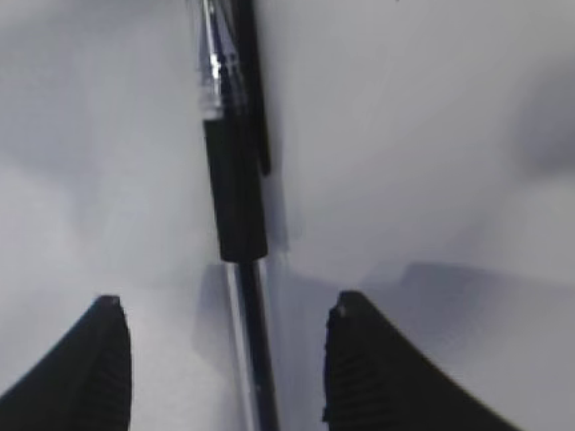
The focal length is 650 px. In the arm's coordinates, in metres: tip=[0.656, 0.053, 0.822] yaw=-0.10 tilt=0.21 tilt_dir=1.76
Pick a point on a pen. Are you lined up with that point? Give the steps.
Pen: at (236, 181)
Spot straight below the gripper: (228, 274)
Offset right in the image ≈ 0.002 m
Offset up in the image ≈ 0.021 m
Image right, in the arm's axes = (cos(yaw), sin(yaw)) = (cos(-0.10), sin(-0.10)) = (0.995, -0.100)
Image up, in the arm's axes = (-sin(yaw), cos(yaw)) = (0.100, 0.995)
Move = offset right × image right + offset up × image up = 0.002 × (0.995, -0.100) + 0.021 × (0.100, 0.995) = (0.004, 0.021) m
New position = tip + move = (0.656, 0.053) + (0.004, 0.021) = (0.660, 0.074) m
Length of the move = √(0.004² + 0.021²) = 0.021 m
Lined up (within 0.02 m)? 0.021 ≥ 0.02, so no
